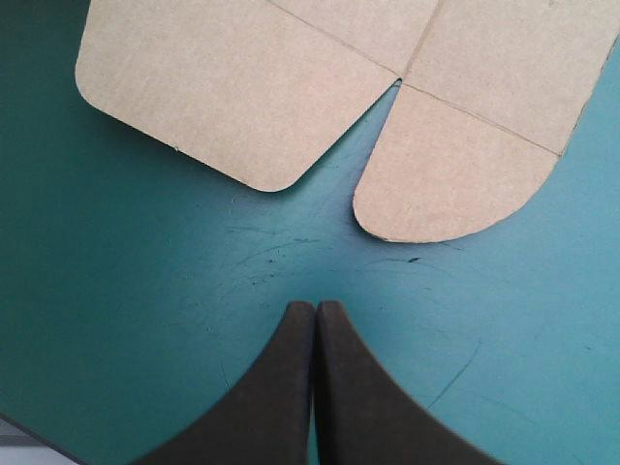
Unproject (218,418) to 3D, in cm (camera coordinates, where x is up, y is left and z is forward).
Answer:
(-3.0, 1.3, 7.0)

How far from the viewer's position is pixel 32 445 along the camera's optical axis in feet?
0.826

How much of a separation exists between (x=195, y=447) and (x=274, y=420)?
1.3 cm

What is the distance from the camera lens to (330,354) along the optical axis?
0.092 m

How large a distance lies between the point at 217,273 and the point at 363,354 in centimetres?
15.8

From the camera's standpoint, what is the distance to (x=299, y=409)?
7.4 cm

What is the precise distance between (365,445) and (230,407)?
0.87 inches

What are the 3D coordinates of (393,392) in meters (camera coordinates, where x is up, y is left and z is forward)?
(-0.030, -0.014, 0.080)

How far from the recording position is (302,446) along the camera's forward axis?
63mm

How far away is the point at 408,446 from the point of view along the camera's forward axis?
0.208ft

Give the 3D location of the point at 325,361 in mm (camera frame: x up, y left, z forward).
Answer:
(-29, -3, 91)

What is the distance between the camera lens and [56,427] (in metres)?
0.243

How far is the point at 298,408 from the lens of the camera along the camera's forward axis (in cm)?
7.4

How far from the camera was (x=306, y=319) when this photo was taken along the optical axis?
0.106 meters

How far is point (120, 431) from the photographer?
242 mm
